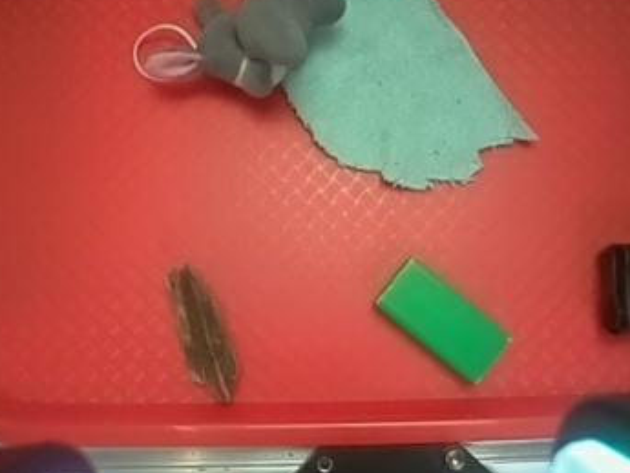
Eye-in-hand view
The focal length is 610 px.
**Tell me how far into the scene the point at <433, 450> sits, measured from the camera.**
Approximately 10.5 inches

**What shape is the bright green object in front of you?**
It is a rectangular block.

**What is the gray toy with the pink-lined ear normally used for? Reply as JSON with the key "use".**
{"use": "playing or cuddling"}

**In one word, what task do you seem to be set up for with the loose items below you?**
Picking

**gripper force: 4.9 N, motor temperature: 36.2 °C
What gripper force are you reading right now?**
My gripper force reads 4.9 N.

**Give me the range from the camera to the red tray @ <331, 420>.**
Approximately 10.7 inches

